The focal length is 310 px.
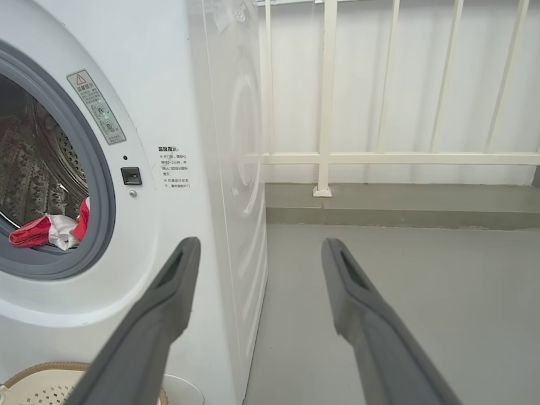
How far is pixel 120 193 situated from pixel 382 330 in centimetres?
37.8

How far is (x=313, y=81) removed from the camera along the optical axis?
129.5 centimetres

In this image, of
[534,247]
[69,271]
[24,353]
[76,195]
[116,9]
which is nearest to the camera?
[116,9]

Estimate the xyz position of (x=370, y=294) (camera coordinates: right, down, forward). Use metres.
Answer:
(0.026, 0.024, 0.081)

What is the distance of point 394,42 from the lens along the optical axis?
3.859 ft

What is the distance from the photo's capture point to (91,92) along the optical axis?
331 millimetres

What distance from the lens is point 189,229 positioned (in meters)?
0.365

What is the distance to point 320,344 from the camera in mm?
719

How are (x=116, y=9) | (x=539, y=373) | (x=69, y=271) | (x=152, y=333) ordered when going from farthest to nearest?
(x=539, y=373) → (x=69, y=271) → (x=116, y=9) → (x=152, y=333)

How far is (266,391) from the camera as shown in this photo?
60.5cm

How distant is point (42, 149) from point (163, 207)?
640 mm

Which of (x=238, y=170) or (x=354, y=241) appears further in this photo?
(x=354, y=241)

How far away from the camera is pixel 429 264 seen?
3.290ft

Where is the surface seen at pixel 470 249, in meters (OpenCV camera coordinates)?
(0.687, 0.164, 1.076)

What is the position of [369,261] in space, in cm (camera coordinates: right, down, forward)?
(32.9, 19.6, 103.4)

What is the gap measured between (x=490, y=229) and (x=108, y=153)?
52.40 inches

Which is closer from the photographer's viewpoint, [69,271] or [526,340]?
[69,271]

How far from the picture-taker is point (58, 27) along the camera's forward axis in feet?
0.995

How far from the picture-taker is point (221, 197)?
0.396 meters

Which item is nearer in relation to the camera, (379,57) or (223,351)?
(223,351)

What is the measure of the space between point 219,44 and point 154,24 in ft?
0.336

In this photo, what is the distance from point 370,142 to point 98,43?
48.54 inches

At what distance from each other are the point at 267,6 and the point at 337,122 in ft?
1.713
